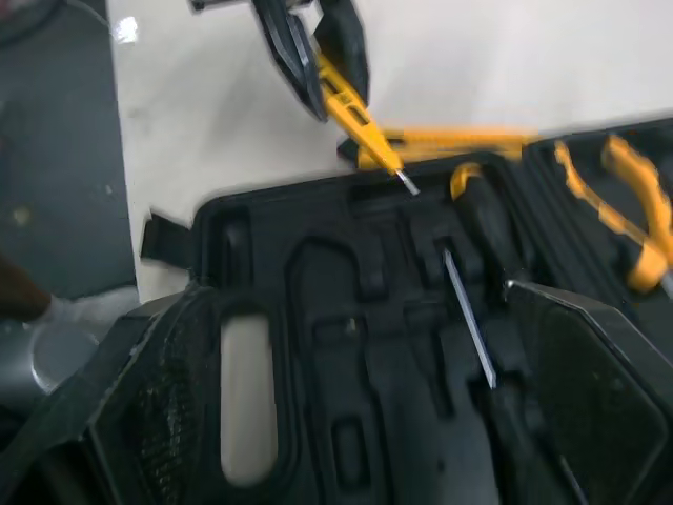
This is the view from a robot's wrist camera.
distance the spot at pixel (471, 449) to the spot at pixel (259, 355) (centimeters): 10.9
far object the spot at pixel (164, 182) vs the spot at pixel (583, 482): spot at pixel (164, 182)
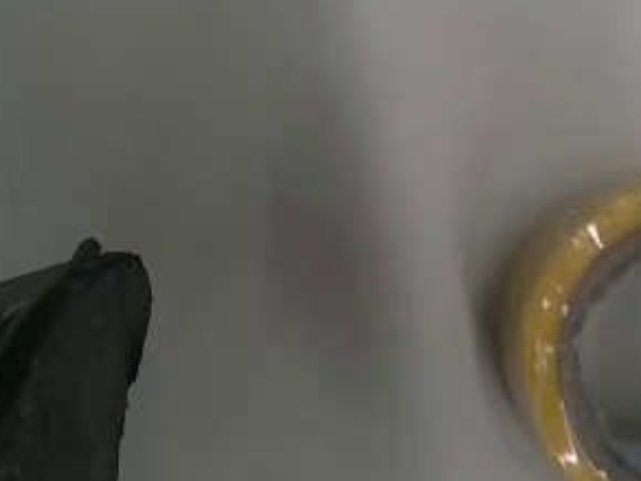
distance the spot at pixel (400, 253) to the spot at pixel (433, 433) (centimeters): 2.6
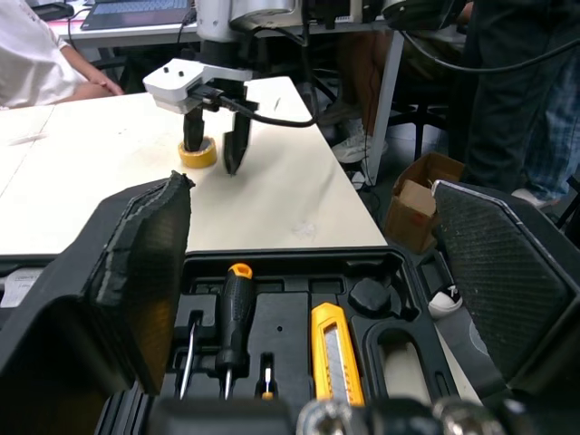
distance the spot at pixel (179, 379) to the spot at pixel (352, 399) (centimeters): 11.2
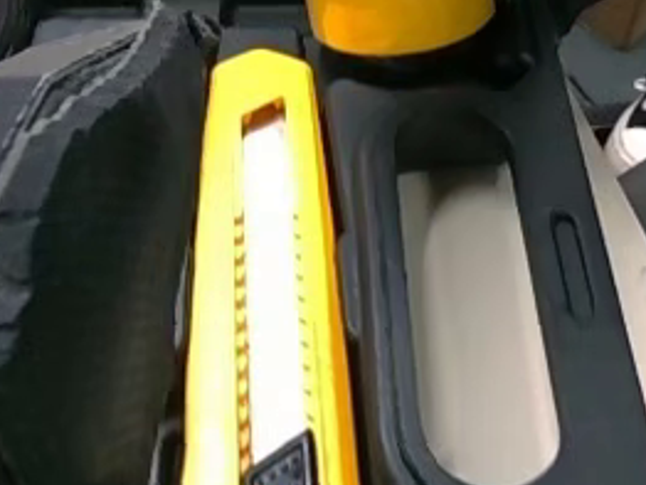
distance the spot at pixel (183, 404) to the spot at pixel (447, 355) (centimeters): 5.4
